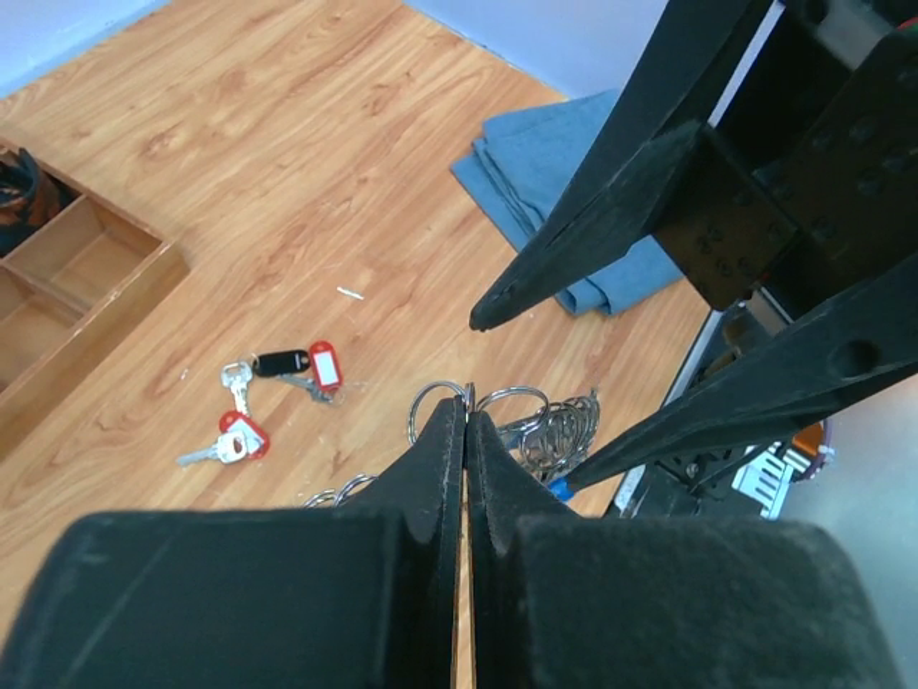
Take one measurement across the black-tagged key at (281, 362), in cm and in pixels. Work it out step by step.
True span: about 4.7 cm
Edges: (252, 367), (309, 359)
Span in the image = sqrt((309 - 252)^2 + (367 - 359)^2) = 58 px
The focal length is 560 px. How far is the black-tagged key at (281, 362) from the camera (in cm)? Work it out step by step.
Depth = focal length * true span / span in the image = 560 * 4.7 / 58 = 45.4 cm
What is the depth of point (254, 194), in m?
0.550
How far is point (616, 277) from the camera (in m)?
0.543
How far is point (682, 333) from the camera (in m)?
0.554
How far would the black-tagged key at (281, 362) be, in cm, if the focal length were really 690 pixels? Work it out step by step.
Depth = focal length * true span / span in the image = 690 * 4.7 / 58 = 55.9 cm
